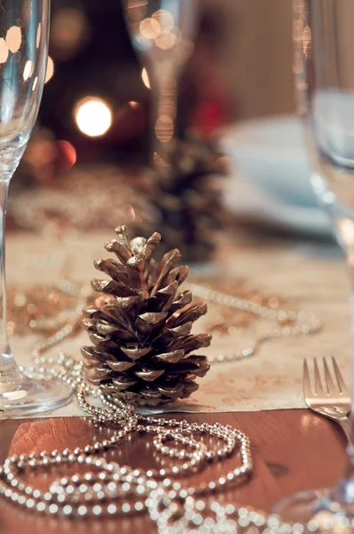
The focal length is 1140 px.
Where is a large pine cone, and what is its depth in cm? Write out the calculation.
Location: (142, 326)
Edge pixels: (123, 226), (151, 404)
Size in the image = √((151 - 123)² + (404 - 226)²) = 180 px
Actual size ≈ 9.1 cm
Distance = focal length · actual size / size in the image = 1140 · 9.1 / 180 = 57.6 cm
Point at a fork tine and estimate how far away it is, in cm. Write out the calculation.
Location: (340, 377)
Edge pixels: (332, 356), (346, 394)
Size in the image = √((346 - 332)² + (394 - 356)²) = 40 px
Actual size ≈ 2.1 cm
Distance = focal length · actual size / size in the image = 1140 · 2.1 / 40 = 59.9 cm
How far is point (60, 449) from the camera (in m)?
0.533
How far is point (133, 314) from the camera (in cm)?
57.5
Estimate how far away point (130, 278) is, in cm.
58.0
